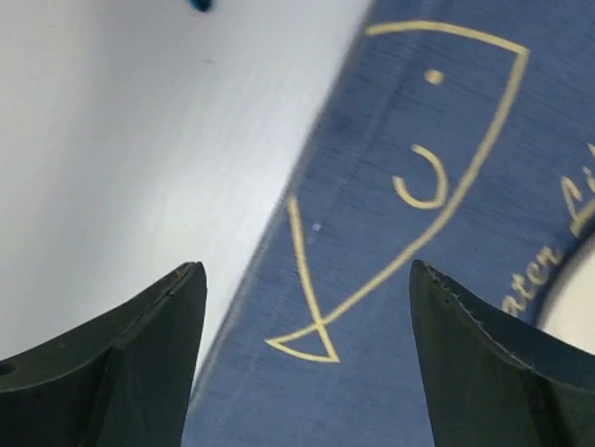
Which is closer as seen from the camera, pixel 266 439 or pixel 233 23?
pixel 233 23

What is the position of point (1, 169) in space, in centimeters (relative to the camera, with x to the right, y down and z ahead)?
(-13.8, -2.5, 23.9)

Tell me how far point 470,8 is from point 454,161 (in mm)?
76

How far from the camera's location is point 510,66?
25.2 cm

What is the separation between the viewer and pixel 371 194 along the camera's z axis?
27.0 cm

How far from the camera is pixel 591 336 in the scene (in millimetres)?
338

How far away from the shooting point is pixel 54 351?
8.6 cm

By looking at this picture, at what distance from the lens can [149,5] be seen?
0.218 meters

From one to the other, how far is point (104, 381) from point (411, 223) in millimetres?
224

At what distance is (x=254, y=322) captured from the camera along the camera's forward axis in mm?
292

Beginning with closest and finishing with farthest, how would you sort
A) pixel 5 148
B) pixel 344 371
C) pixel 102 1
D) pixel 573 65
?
pixel 102 1
pixel 5 148
pixel 573 65
pixel 344 371

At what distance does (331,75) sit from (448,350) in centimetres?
16.6

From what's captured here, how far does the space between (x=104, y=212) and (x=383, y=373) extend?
0.194m

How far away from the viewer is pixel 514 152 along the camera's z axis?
0.895 ft

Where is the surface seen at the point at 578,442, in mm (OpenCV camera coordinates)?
(31, 24, 57)

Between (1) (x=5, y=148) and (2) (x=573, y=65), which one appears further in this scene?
(2) (x=573, y=65)

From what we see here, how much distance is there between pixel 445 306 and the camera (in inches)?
4.33

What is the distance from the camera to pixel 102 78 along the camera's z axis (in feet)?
0.748

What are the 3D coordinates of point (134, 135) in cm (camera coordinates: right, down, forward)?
(-7.6, -4.2, 24.1)

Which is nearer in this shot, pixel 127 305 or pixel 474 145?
pixel 127 305

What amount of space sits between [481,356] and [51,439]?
0.218 feet

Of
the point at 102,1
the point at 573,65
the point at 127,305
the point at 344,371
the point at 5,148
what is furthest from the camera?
the point at 344,371

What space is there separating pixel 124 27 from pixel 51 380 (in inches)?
7.49
